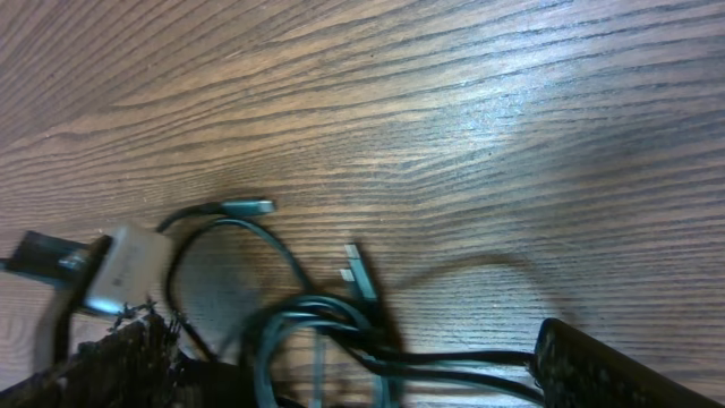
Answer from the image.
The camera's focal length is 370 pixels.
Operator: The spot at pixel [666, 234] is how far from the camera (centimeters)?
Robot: 13.1 centimeters.
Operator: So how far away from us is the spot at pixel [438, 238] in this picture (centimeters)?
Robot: It's 16.8 centimeters away.
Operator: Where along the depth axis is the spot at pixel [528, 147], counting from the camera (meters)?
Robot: Somewhere near 0.146 meters.
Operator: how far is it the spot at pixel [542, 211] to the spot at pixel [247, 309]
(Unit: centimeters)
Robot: It's about 17.7 centimeters.
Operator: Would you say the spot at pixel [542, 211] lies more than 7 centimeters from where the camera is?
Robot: Yes.
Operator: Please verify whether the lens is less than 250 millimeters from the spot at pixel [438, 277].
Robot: Yes.
